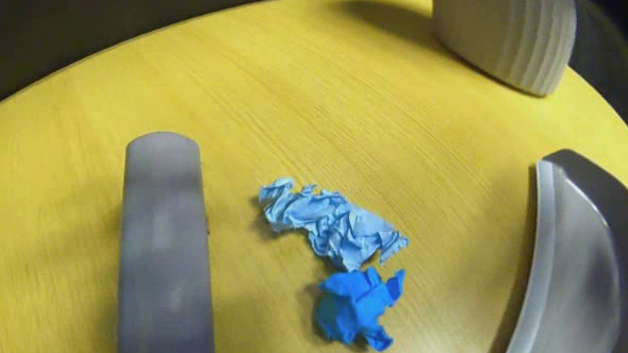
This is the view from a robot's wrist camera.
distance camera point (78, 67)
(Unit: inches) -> 12.0
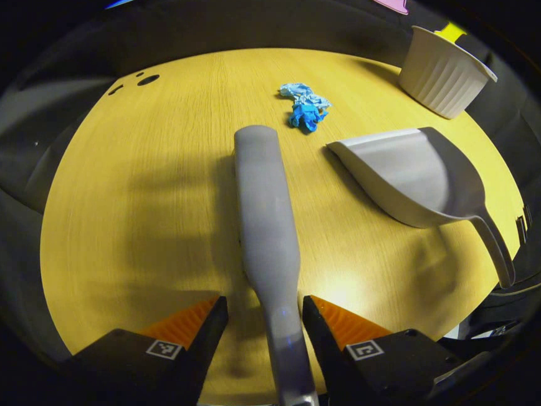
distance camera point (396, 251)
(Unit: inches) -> 6.4
